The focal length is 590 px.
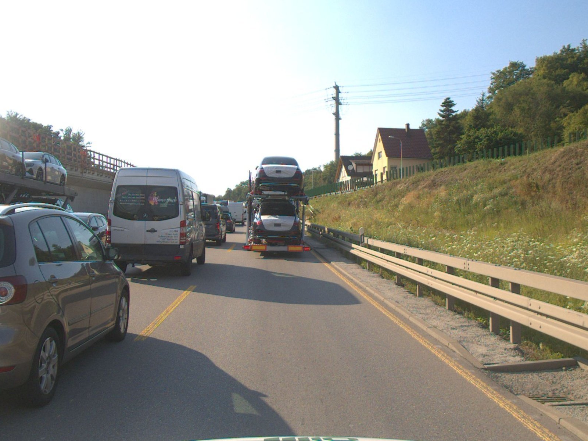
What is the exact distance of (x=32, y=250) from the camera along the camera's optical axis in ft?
15.6

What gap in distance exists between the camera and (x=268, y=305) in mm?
10699

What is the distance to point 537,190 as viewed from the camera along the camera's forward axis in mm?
33142

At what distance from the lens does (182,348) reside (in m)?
6.96

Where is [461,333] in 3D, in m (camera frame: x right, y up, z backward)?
(2.25, -1.45, -8.05)

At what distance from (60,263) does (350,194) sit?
7019 cm

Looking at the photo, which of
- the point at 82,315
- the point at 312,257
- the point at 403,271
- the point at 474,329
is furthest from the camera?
the point at 312,257

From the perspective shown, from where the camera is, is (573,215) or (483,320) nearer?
(483,320)

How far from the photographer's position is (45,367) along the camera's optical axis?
15.1 feet

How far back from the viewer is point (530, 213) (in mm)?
30596

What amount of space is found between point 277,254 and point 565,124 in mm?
52787

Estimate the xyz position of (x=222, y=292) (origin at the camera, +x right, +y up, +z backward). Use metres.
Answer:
(-1.49, -1.41, -12.21)

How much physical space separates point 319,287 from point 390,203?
4066cm

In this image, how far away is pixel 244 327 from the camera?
8.44 m

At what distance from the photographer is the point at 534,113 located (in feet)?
222

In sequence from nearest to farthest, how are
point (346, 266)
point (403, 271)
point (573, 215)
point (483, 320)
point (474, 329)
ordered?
point (474, 329) → point (483, 320) → point (403, 271) → point (346, 266) → point (573, 215)

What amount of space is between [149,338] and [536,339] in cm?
505

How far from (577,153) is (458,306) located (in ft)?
89.8

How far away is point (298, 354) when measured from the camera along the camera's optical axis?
22.5 feet

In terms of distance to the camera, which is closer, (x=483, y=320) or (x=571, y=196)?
(x=483, y=320)

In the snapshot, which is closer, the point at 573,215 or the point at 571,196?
the point at 573,215

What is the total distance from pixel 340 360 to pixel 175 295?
578 cm

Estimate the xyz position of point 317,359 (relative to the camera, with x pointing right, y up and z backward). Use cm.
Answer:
(26, -147, -659)
